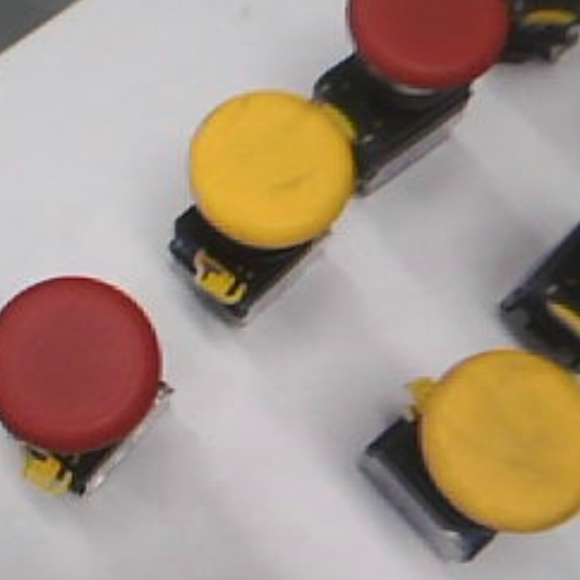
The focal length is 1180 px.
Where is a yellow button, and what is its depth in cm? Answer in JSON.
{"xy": [514, 439], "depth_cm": 24.8}
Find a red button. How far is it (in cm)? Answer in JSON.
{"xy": [427, 17], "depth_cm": 27.9}
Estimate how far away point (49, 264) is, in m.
0.335
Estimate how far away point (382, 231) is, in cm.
34.1
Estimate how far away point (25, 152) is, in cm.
34.5
